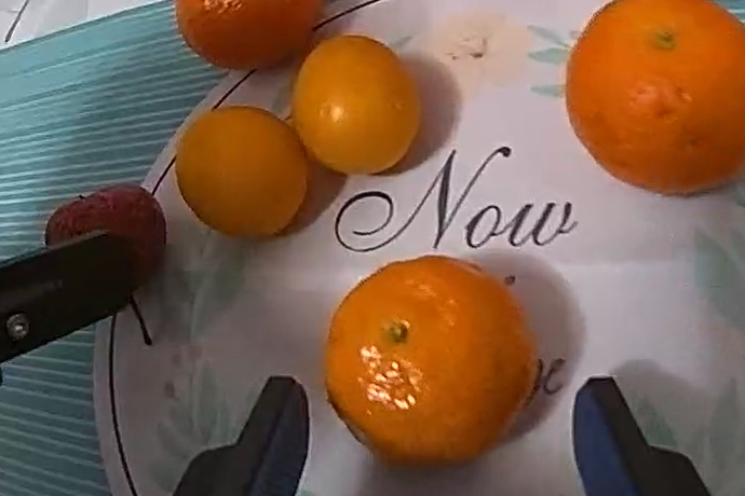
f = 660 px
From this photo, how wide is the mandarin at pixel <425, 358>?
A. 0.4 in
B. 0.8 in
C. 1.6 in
C. 1.6 in

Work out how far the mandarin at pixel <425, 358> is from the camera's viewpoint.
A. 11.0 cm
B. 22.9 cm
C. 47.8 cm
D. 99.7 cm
A. 11.0 cm

